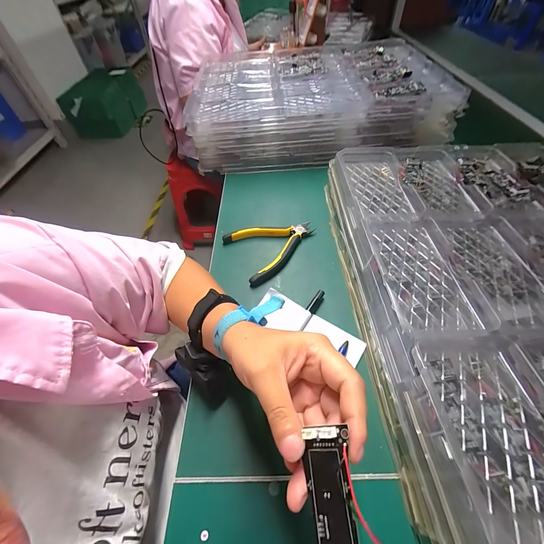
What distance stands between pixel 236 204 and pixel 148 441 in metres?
0.554

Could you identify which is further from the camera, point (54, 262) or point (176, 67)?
point (176, 67)

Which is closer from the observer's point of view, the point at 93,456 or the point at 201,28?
the point at 93,456

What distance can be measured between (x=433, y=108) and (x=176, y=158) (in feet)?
3.380

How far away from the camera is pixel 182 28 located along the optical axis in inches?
29.54

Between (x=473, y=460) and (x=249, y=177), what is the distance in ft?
1.897

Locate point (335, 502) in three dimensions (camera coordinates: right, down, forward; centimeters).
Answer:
(3.3, 11.9, 13.4)

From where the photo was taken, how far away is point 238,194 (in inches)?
25.87

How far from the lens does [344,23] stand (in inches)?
49.88

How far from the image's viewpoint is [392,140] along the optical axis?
0.557 meters

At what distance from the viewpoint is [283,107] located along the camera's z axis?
509mm

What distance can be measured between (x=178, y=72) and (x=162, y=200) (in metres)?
1.229

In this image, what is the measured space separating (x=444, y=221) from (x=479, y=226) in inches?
1.83

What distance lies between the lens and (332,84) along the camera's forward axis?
23.63 inches

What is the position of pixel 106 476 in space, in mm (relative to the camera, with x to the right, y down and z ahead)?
(-135, 167, 213)

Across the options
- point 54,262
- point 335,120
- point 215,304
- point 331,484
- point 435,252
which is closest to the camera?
point 331,484

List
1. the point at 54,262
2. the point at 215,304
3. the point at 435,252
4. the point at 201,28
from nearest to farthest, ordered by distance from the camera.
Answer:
the point at 54,262 → the point at 215,304 → the point at 435,252 → the point at 201,28

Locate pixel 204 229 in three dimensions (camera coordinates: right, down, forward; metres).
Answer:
(-0.368, -0.233, 1.434)

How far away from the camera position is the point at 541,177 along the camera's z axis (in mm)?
434

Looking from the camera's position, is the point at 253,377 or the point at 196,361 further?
the point at 196,361

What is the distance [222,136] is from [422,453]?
1.891 feet

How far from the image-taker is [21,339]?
15.1 cm

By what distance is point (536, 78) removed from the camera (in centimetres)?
127.4
